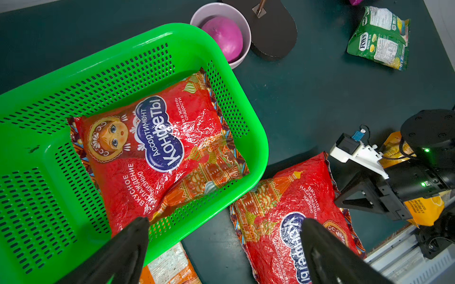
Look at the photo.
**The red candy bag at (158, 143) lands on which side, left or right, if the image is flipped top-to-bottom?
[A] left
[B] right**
[A]

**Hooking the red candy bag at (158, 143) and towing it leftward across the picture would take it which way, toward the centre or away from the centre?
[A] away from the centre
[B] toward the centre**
[A]

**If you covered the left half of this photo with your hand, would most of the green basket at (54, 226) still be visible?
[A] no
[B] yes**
[A]

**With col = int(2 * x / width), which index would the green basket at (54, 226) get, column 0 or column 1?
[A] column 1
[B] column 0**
[B]

